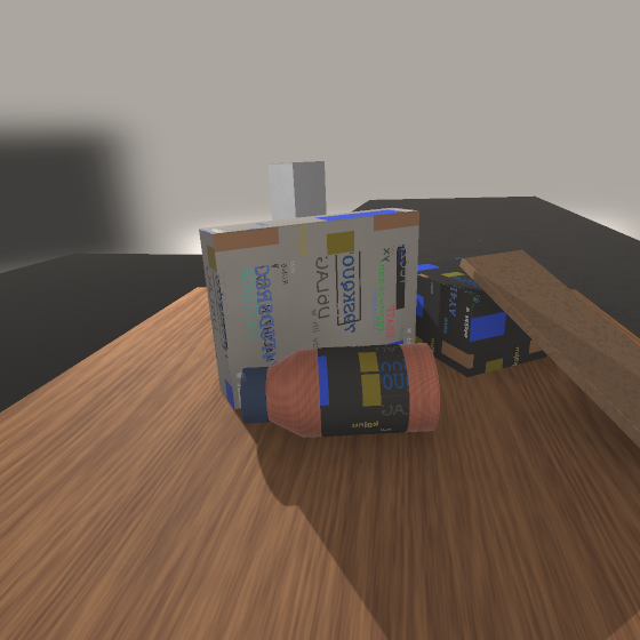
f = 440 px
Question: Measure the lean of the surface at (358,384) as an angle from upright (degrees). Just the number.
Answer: 35

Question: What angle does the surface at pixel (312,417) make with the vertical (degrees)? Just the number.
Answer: 3

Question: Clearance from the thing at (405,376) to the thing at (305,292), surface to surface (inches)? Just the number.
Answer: 0.5

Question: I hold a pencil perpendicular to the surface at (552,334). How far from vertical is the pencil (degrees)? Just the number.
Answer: 24

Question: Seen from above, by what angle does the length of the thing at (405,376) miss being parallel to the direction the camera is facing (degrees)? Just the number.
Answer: 89

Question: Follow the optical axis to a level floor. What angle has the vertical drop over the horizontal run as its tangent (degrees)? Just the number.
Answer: 20

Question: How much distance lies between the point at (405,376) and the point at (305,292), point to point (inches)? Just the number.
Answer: 3.4

